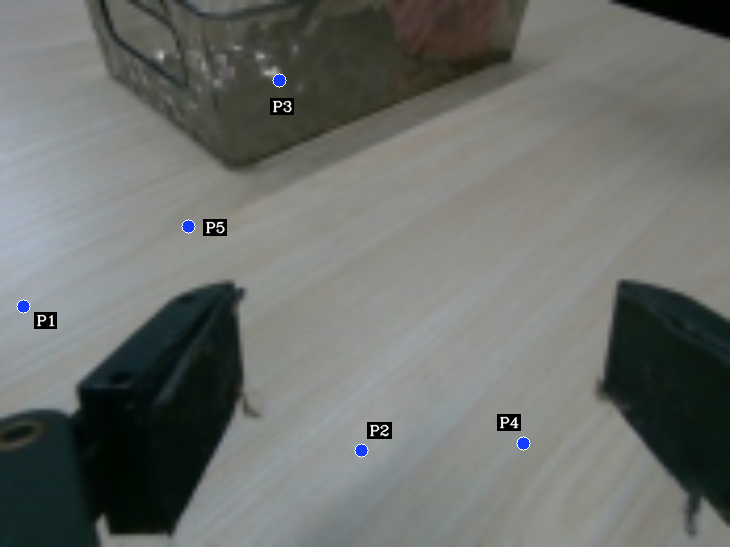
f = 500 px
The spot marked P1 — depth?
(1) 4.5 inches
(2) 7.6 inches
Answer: (2)
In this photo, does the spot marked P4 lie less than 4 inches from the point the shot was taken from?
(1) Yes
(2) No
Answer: (2)
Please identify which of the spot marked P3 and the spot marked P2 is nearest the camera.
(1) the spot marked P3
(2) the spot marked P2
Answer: (2)
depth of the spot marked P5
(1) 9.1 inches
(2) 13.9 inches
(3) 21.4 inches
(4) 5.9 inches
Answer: (1)
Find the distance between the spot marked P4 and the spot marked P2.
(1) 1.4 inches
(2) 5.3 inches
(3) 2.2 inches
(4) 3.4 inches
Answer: (3)
